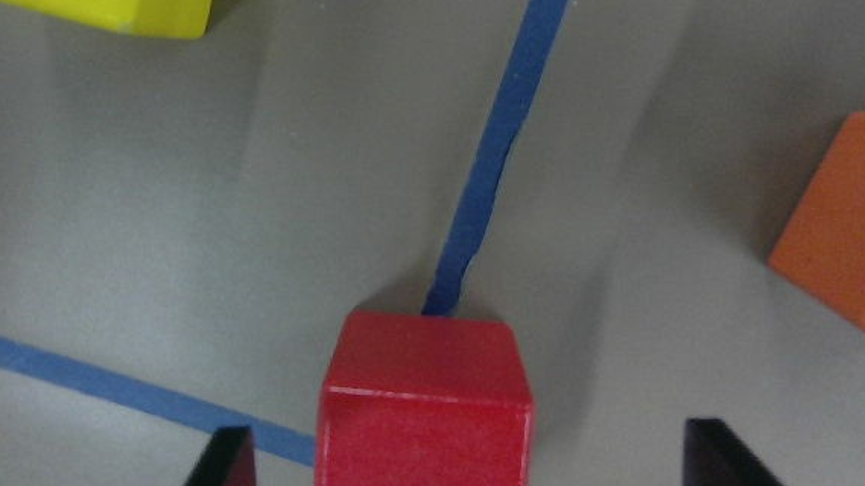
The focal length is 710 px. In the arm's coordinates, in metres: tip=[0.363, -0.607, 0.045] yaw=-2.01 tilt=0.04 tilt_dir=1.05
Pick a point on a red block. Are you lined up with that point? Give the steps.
Red block: at (424, 448)
Going straight down, the gripper lands at: (463, 430)
Error right in the picture ≈ -0.009 m
Error up in the picture ≈ -0.004 m
Picture right, in the arm's axes = (cos(yaw), sin(yaw)) = (cos(-2.01), sin(-2.01)) = (-0.425, -0.905)
Picture up, in the arm's axes = (-sin(yaw), cos(yaw)) = (0.905, -0.425)
Move = error right × picture right + error up × picture up = -0.009 × (-0.425, -0.905) + (-0.004) × (0.905, -0.425) = (0.000, 0.010) m
New position = tip + move = (0.363, -0.607) + (0.000, 0.010) = (0.363, -0.597) m
Distance to move = √(0.000² + 0.010²) = 0.010 m
Lined up (within 0.02 m)? 0.010 < 0.02, so yes
